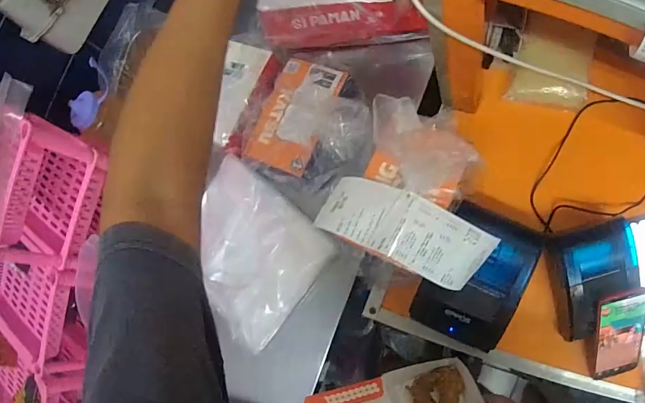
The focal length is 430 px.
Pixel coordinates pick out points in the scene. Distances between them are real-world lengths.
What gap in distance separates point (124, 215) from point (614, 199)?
611 mm

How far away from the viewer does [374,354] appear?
3.565 ft

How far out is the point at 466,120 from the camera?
2.018ft

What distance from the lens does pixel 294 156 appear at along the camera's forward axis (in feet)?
1.98

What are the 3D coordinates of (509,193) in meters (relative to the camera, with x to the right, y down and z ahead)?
(0.269, -0.012, 0.579)

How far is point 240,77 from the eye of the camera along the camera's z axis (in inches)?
26.62

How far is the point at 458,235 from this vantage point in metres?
0.47

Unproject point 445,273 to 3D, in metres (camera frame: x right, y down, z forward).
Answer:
(0.138, 0.083, 0.469)

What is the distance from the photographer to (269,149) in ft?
2.08

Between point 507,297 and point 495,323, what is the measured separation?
0.127 ft

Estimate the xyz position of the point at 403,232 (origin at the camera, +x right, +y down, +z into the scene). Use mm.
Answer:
(92, 36, 484)

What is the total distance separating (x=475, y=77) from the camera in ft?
1.69

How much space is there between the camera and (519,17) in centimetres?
55.7

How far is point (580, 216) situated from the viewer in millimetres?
535
